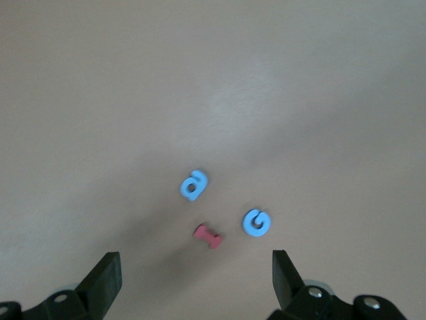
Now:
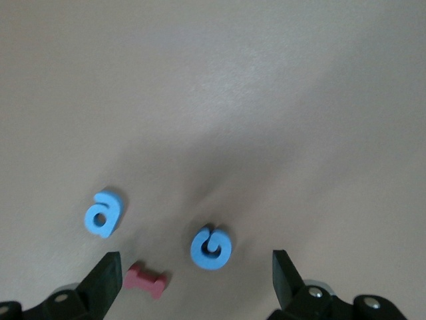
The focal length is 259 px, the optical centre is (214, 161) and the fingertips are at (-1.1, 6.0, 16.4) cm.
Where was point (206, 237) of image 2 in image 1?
[255, 214]
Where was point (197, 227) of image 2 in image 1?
[250, 206]
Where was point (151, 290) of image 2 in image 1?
[212, 242]
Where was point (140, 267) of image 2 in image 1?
[207, 225]
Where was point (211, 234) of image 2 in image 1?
[259, 213]
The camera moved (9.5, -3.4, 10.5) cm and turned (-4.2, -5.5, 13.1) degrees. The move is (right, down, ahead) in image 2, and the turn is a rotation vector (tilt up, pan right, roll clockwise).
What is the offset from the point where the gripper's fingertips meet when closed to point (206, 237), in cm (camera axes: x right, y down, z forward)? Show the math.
In image 1: (255, 214)
Lens distortion: small
Corrected for the turn = (255, 214) rotated by (4.2, 5.5, -13.1) degrees = (289, 182)
Parallax in x = 289 - 206 = 83 px
Pixels from centre = 289 - 214 = 75 px
Depth = (focal length × move right - pixels from centre × move ahead) / parallax = (259 × 9.5 - 75 × 10.5) / 83 = (2460.5 - 787.5) / 83 = 1673 / 83 = 20.2 cm
Right of the camera = (x - centre x) × depth / focal length = (206 - 214) × 20.2 / 259 = -0.6 cm
Down from the camera = (y - centre y) × depth / focal length = (237 - 161) × 20.2 / 259 = 5.9 cm
From the fingertips = (right, down, depth) - fingertips = (-0.6, 5.9, 20.2) - (-1.1, 6.0, 16.4) = (0.5, -0.1, 3.8) cm
Between the fingers? no
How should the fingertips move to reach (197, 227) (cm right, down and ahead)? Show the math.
In image 1: (250, 206)
Lens distortion: small
Corrected for the turn = (250, 206) rotated by (4.2, 5.5, -13.1) degrees = (282, 175)
Parallax in x = 282 - 197 = 85 px
Pixels from centre = 282 - 214 = 68 px
Depth = (focal length × move right - pixels from centre × move ahead) / parallax = (259 × 9.5 - 68 × 10.5) / 85 = (2460.5 - 714) / 85 = 1746.5 / 85 = 20.5 cm
Right of the camera = (x - centre x) × depth / focal length = (197 - 214) × 20.5 / 259 = -1.3 cm
Down from the camera = (y - centre y) × depth / focal length = (227 - 161) × 20.5 / 259 = 5.2 cm
From the fingertips = (right, down, depth) - fingertips = (-1.3, 5.2, 20.5) - (-1.1, 6.0, 16.4) = (-0.2, -0.8, 4.1) cm
Between the fingers? no
